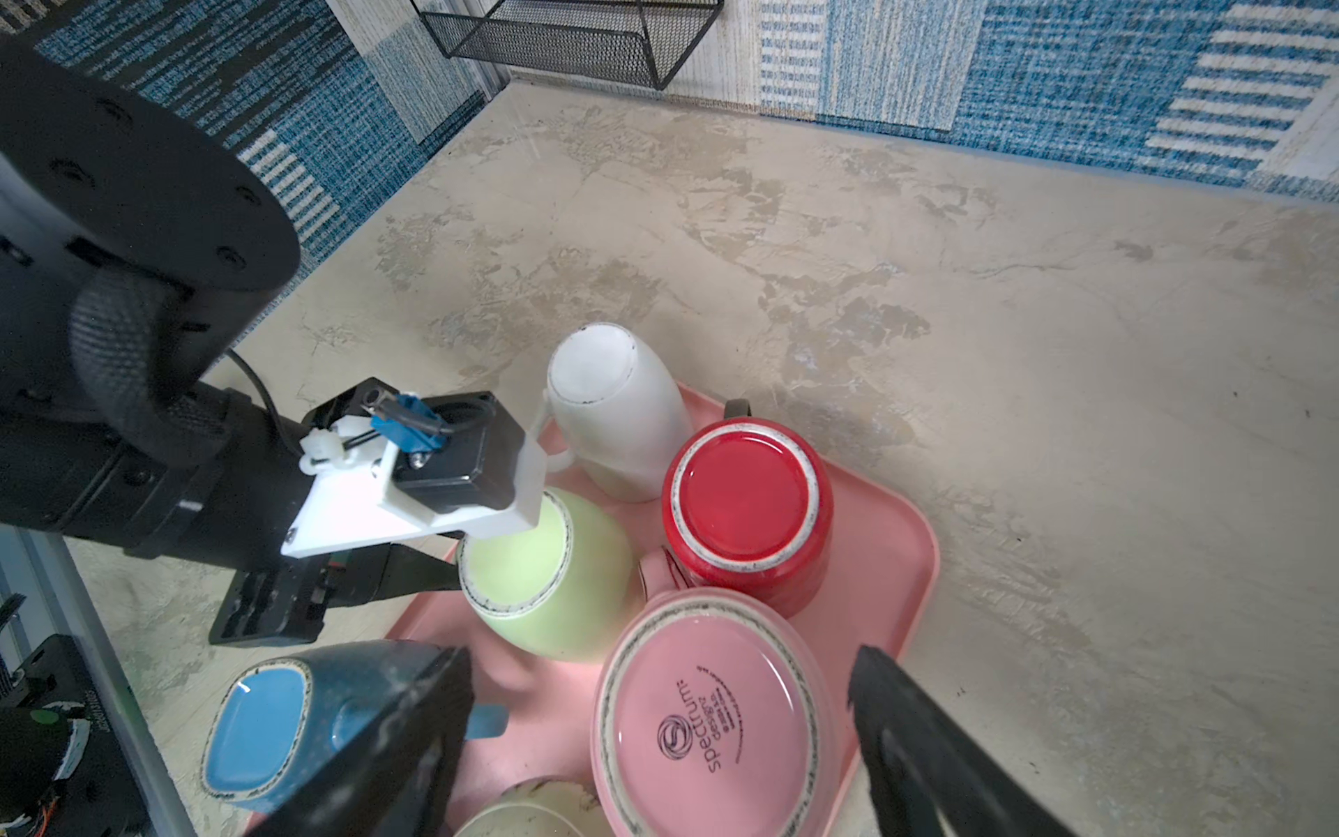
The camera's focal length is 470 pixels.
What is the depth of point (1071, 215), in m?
0.36
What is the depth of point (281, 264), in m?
0.13
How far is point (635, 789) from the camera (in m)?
0.15
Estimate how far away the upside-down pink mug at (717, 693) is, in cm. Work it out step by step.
True span ≈ 7.9 cm
Edges: (597, 693), (827, 693)
Apparent span = 827 − 597 = 230 px
Depth = focal length × true span ÷ apparent span = 470 × 7.9 ÷ 230 = 16.1 cm
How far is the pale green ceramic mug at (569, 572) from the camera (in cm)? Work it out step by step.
True span ≈ 7.8 cm
Edges: (486, 624), (628, 537)
Apparent span = √((628 − 486)² + (624 − 537)²) = 167 px
Depth = focal length × true span ÷ apparent span = 470 × 7.8 ÷ 167 = 22.0 cm
